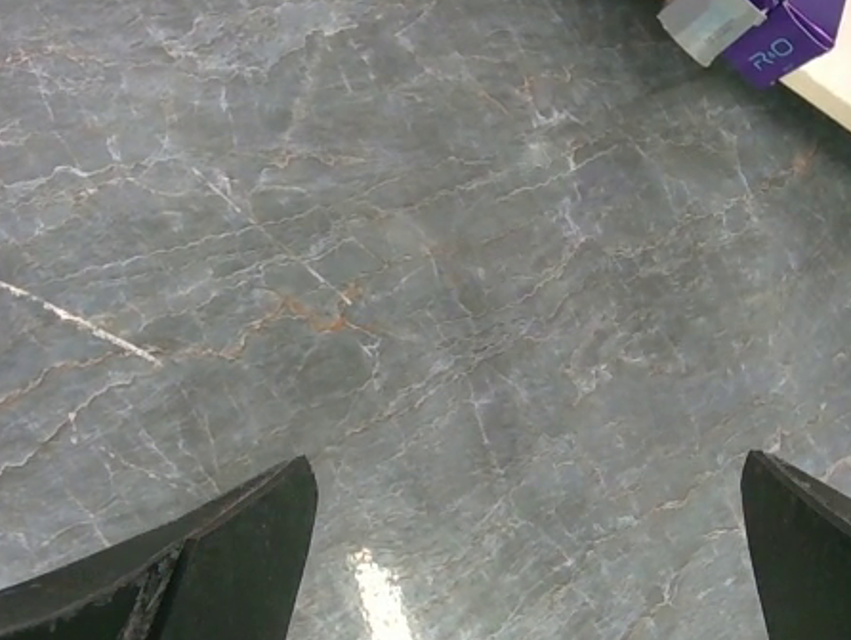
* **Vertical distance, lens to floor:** 35.0cm
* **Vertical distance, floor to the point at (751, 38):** 8.9cm
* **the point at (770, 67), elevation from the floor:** 8.1cm
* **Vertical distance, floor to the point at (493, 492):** 0.0cm
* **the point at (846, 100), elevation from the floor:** 6.4cm
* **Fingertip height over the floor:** 21.6cm
